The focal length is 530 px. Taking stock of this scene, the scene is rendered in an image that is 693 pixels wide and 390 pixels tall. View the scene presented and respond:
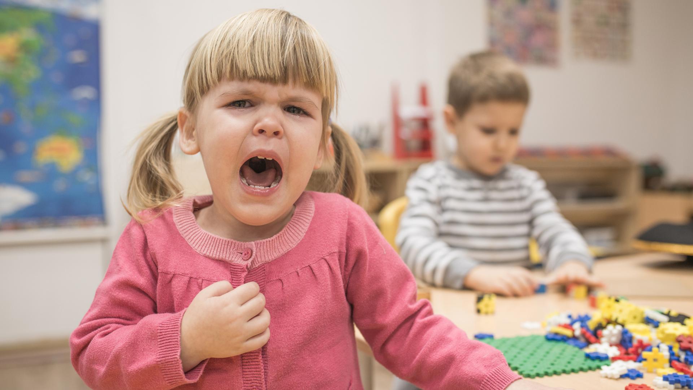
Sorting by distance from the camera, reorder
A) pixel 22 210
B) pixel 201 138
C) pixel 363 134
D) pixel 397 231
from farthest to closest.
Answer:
pixel 363 134 > pixel 22 210 > pixel 397 231 > pixel 201 138

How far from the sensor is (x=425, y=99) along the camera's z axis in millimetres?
3184

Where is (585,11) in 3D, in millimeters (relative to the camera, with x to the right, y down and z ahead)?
(1707, -1311, 3752)

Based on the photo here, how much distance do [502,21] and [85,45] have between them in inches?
99.2

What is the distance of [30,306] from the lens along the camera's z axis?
2.50 m

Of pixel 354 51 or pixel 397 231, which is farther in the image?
pixel 354 51

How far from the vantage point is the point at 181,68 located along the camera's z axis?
2.77 m

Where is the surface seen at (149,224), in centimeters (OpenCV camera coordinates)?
(-26, 4, 69)

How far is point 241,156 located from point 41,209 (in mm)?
2299

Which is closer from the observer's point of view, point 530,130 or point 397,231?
point 397,231

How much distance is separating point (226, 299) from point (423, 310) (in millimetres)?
266

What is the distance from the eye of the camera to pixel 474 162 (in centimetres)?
141

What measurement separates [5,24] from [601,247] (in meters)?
3.54

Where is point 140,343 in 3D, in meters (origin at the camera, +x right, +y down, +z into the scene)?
(-0.23, 0.16, 0.58)

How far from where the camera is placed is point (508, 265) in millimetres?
1384

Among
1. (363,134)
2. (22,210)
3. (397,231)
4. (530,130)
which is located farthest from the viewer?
(530,130)

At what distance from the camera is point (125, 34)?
8.55ft

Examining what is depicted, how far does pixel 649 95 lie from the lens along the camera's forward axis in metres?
4.02

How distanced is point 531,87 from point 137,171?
3308 mm

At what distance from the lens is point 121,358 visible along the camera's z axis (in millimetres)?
583

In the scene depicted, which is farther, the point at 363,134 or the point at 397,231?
the point at 363,134

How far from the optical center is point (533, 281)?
1.06 metres

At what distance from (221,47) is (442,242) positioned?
758 mm
